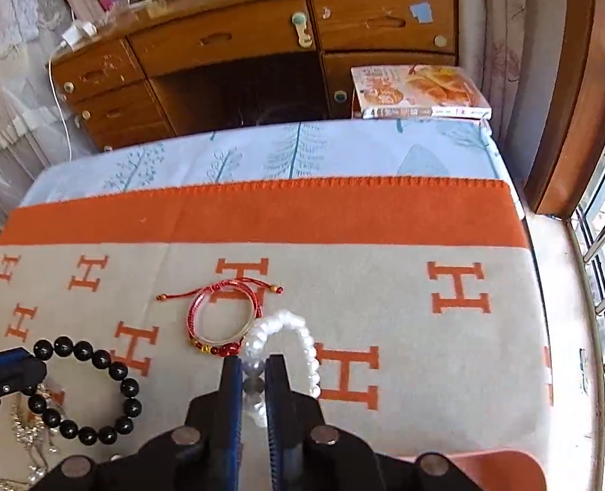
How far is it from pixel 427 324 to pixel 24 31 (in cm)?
140.3

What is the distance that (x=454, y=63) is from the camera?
0.734 meters

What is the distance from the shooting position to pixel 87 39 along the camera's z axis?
0.817 m

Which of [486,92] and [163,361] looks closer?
[163,361]

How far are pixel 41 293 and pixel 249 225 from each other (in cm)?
25.1

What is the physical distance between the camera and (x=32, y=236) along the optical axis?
385mm

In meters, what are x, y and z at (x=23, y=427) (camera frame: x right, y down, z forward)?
(-0.256, 0.169, 0.224)

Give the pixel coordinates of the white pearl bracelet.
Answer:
(298, 336)

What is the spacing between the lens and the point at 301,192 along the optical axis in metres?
0.336

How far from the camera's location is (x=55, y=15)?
851mm

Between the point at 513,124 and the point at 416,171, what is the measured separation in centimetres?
67.5

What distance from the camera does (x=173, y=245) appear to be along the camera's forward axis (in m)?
0.324

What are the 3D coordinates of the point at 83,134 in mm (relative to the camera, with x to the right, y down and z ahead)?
(-800, -437, 1110)

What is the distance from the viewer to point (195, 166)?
39.4cm

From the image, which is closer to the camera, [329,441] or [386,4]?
[329,441]

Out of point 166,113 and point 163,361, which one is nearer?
point 163,361

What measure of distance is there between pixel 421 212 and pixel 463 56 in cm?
64.9

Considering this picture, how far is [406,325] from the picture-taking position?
24.3cm
